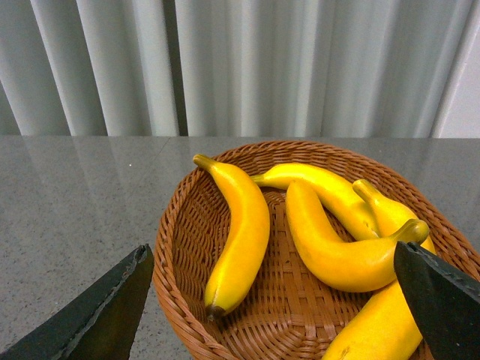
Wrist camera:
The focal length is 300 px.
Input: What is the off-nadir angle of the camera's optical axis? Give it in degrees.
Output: 60°
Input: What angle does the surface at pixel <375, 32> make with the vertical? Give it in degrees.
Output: 1°
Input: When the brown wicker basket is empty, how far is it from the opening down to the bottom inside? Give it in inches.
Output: 2.3 inches
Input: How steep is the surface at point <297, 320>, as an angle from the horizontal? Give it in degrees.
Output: 2°
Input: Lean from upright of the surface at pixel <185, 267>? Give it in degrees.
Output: 29°
